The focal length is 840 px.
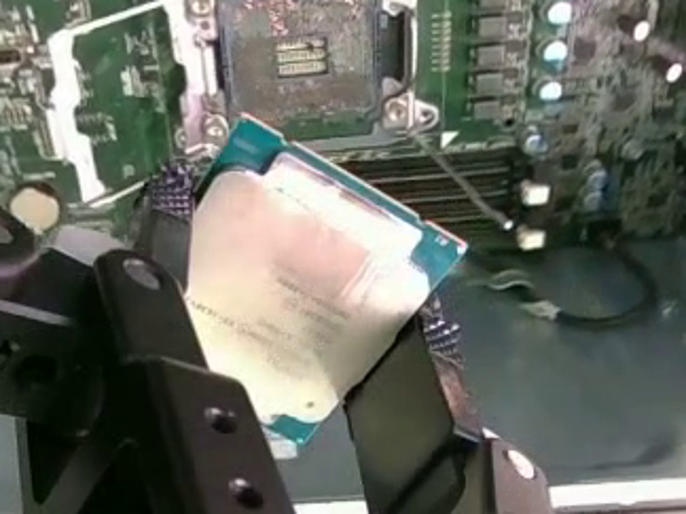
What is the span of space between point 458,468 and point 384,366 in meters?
0.03

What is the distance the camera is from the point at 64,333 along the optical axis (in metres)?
0.10

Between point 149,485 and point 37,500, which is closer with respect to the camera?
point 149,485

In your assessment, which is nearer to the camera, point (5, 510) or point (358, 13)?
point (5, 510)

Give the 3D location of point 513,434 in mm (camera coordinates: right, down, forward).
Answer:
(54, 57, 275)

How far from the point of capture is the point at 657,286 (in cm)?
34.0

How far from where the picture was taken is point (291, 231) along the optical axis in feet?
0.46

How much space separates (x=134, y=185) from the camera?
1.121 feet

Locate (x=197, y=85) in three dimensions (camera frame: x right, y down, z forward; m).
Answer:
(-0.055, -0.064, 0.318)

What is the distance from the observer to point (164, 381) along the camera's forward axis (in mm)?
85

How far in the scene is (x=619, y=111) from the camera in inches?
13.66

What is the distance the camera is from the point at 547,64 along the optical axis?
0.33 m

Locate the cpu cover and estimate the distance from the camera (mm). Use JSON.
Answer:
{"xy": [104, 79], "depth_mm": 320}

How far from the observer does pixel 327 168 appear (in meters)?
0.14

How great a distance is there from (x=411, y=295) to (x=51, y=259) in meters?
0.06

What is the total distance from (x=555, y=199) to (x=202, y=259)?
248 millimetres

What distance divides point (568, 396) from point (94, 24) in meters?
0.21

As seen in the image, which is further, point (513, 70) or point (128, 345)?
point (513, 70)
